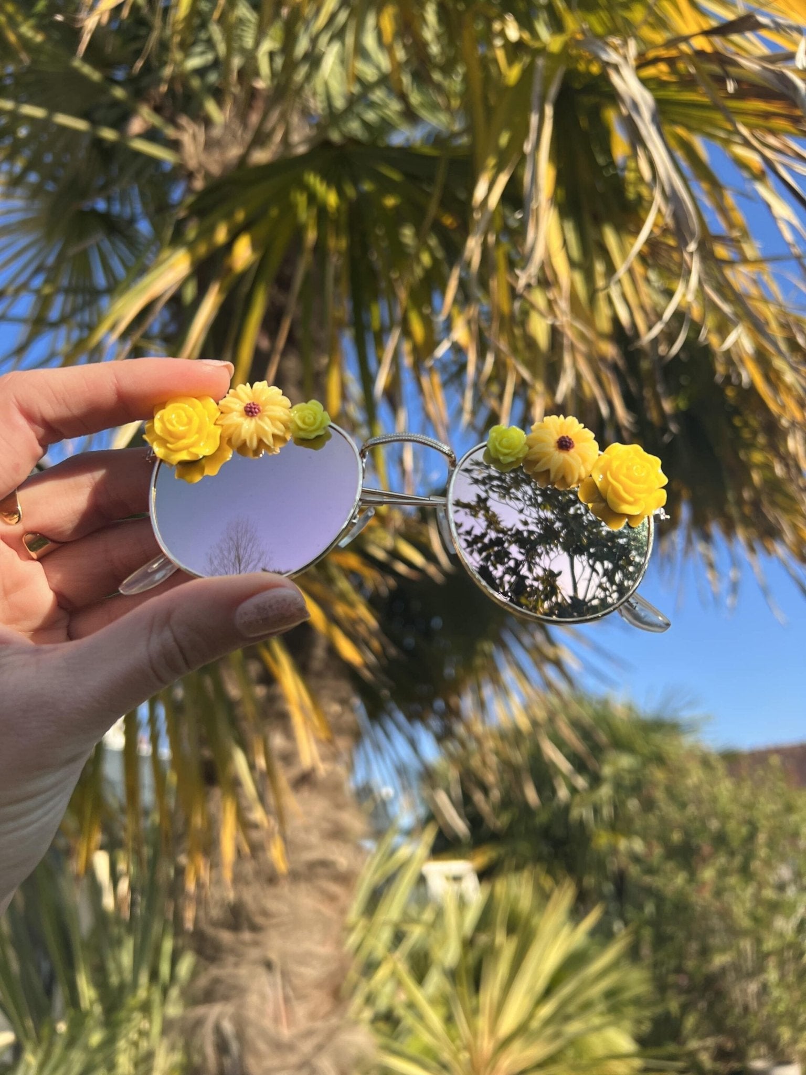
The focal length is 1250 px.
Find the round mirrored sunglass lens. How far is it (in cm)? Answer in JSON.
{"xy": [259, 509], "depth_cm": 32.6}
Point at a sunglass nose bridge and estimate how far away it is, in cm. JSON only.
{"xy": [405, 496], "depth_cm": 31.7}
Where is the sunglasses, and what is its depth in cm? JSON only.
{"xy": [468, 519], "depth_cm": 33.9}
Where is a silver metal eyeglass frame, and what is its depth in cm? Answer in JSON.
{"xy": [446, 532], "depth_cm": 34.3}
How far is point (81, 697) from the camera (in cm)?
27.6
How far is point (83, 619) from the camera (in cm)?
34.1
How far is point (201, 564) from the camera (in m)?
0.318
